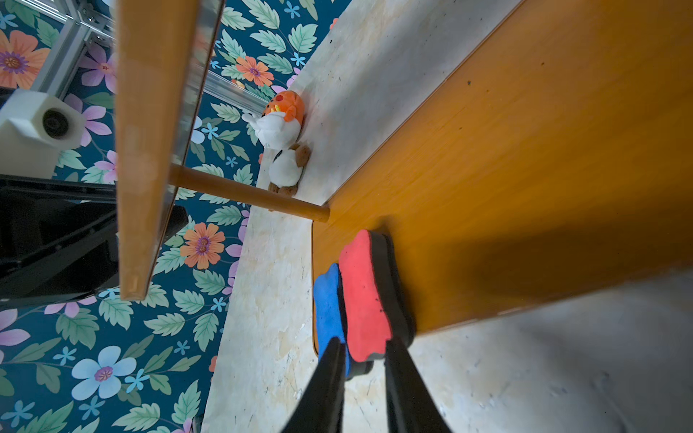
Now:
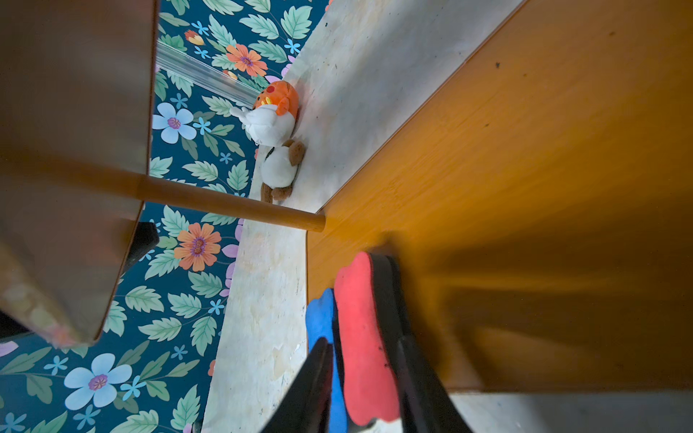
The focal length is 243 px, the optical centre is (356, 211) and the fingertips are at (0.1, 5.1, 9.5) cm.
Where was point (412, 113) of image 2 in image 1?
[405, 120]
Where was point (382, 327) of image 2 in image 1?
[378, 284]
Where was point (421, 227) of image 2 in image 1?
[409, 209]
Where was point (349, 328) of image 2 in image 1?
[351, 290]
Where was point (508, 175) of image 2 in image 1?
[474, 165]
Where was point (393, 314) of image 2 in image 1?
[387, 276]
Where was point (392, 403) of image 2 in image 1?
[386, 339]
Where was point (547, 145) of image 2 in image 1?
[500, 142]
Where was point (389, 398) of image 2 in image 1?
[384, 335]
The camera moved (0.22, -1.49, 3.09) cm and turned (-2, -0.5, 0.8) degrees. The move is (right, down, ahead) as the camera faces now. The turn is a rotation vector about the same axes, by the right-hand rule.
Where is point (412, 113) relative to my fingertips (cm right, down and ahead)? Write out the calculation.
Match in image 1: (405, 120)
Lens distortion: small
Without the rotation = (405, 120) rotated by (2, 0.5, -0.8) degrees = (407, 109)
Shift in x = 407 - 412 = -5 px, too small to triangulate
Depth ≈ 16.9 cm
Right of the camera ≈ 3.9 cm
Down from the camera ≈ -6.3 cm
From the fingertips = (right, down, depth) - fingertips = (3.9, -6.3, 16.9) - (0.1, 5.1, 9.5) = (3.8, -11.4, 7.4) cm
Would closing now pinch that exact spot? no
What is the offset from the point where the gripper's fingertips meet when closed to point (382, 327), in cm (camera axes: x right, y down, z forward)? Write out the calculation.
Match in image 1: (378, 284)
Lens distortion: small
Without the rotation = (378, 284) rotated by (2, 0.5, -0.8) degrees = (381, 275)
Shift in y = 275 - 327 = -52 px
Pixels from centre = 275 - 211 = 64 px
Depth = (focal length · move down - pixels from centre · move ahead) / shift = (243 · (-1.49) - 64 · 3.09) / (-52) = (-362.07 - 197.76) / (-52) = -559.83 / (-52) = 10.8 cm
Right of the camera ≈ 1.1 cm
Down from the camera ≈ 4.9 cm
From the fingertips = (right, down, depth) - fingertips = (1.1, 4.9, 10.8) - (0.1, 5.1, 9.5) = (1.0, -0.2, 1.3) cm
Would closing now pinch that exact spot? maybe
